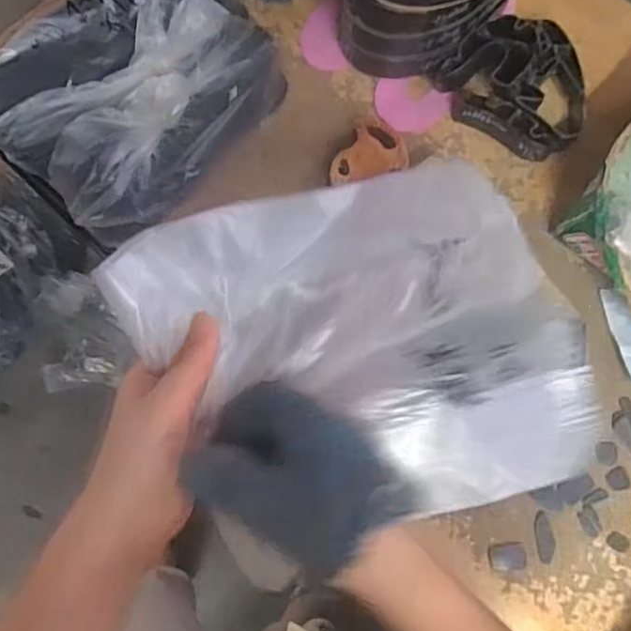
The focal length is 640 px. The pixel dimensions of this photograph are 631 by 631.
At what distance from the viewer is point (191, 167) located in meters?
0.578

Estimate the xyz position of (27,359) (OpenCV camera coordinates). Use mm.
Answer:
(-576, 87, 1258)

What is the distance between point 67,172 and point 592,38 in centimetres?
60.4

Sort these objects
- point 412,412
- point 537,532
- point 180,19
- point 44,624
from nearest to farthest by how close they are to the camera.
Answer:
point 44,624 → point 412,412 → point 180,19 → point 537,532

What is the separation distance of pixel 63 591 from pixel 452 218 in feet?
1.046

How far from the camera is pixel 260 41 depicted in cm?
63.5

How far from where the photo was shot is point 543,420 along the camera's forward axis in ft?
1.379

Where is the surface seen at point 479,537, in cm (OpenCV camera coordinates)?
(14.4, 19.5, 58.0)

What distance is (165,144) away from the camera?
0.598 m

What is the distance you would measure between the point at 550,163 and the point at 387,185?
30.6 cm

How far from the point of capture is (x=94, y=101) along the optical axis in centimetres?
56.1

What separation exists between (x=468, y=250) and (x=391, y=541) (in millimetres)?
202

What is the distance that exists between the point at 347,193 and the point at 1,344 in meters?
1.037

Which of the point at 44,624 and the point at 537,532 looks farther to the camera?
the point at 537,532

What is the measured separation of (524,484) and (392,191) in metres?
0.208

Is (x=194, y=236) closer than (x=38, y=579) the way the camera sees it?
No

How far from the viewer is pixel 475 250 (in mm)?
428

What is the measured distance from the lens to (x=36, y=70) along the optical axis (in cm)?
57.0

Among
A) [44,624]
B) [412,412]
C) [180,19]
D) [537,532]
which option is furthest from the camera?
[537,532]

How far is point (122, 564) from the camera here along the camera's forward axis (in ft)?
1.016

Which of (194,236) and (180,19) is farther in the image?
(180,19)

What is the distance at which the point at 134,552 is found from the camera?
312 millimetres

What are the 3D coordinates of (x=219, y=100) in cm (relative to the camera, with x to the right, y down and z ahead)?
(-9.2, -20.6, 60.3)
